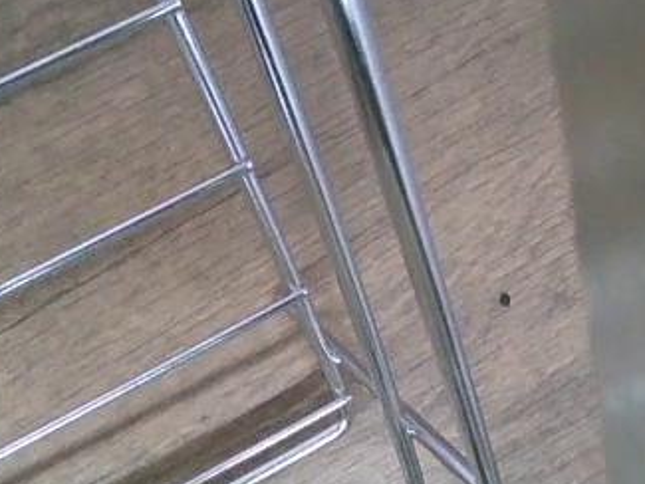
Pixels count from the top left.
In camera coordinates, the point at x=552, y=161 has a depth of 19.5 cm.
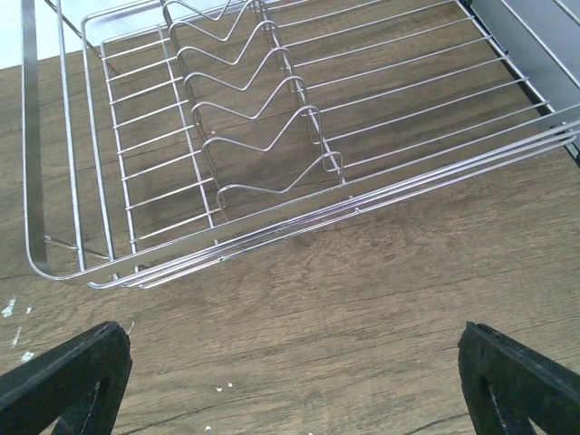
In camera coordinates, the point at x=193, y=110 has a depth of 35.1 cm.
